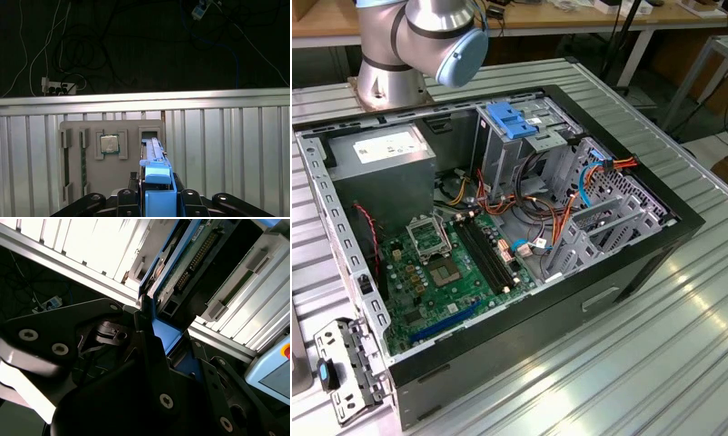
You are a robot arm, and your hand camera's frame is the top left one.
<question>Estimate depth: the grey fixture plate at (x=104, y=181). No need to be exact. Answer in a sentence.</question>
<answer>The distance from the camera to the grey fixture plate at (x=104, y=181) is 14 inches.</answer>
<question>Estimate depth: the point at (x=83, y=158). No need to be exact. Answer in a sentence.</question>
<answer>The distance from the camera to the point at (x=83, y=158) is 14 inches.</answer>
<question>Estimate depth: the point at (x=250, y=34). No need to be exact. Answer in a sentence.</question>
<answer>The distance from the camera to the point at (x=250, y=34) is 47 inches.</answer>
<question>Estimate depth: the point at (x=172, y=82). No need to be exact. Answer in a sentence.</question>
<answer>The distance from the camera to the point at (x=172, y=82) is 47 inches.</answer>
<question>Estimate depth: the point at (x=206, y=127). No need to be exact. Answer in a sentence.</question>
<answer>The distance from the camera to the point at (x=206, y=127) is 14 inches.</answer>
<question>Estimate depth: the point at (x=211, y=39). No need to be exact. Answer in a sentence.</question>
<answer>The distance from the camera to the point at (x=211, y=39) is 47 inches.</answer>
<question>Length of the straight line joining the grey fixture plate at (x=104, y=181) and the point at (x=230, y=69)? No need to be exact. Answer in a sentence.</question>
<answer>Taking depth into account, the grey fixture plate at (x=104, y=181) and the point at (x=230, y=69) are 45 inches apart.</answer>
